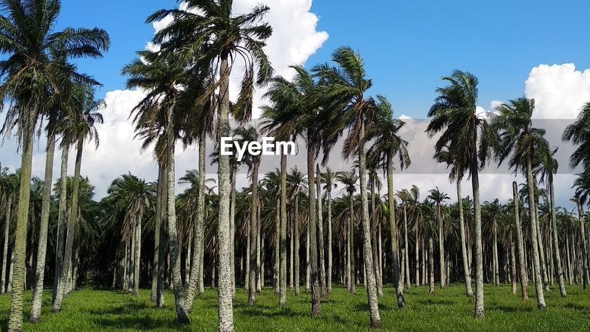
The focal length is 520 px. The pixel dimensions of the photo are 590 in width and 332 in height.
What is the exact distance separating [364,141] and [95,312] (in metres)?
17.8

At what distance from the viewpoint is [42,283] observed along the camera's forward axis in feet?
79.9

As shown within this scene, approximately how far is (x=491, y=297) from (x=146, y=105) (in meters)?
31.1

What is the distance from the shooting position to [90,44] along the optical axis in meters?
24.2

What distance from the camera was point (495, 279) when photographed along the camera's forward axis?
71.8 m

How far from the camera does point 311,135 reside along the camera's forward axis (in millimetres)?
31140

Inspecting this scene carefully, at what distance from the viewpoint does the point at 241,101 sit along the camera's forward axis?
22091 millimetres

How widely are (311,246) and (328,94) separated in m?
25.0

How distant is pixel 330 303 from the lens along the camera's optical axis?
1393 inches

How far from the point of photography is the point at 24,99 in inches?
902

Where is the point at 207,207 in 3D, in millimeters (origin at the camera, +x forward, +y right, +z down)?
(59220, -9646, 4595)

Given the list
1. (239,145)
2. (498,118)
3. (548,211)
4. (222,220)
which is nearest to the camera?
(222,220)

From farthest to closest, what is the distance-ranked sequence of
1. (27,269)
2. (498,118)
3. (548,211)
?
(27,269), (548,211), (498,118)

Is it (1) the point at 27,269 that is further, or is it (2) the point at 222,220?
(1) the point at 27,269

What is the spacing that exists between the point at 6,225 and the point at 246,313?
101 feet

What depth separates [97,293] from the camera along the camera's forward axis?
5491 centimetres

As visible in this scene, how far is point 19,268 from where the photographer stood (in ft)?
69.9

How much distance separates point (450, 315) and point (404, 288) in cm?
3313

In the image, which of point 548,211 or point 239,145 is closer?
point 239,145

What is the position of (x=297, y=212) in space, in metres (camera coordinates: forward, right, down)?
(44.93, 0.23, 3.96)

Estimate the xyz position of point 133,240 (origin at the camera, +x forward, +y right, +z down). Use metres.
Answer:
(54.55, -16.21, 7.51)

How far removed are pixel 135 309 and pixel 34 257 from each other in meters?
52.1

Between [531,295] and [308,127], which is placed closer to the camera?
[308,127]
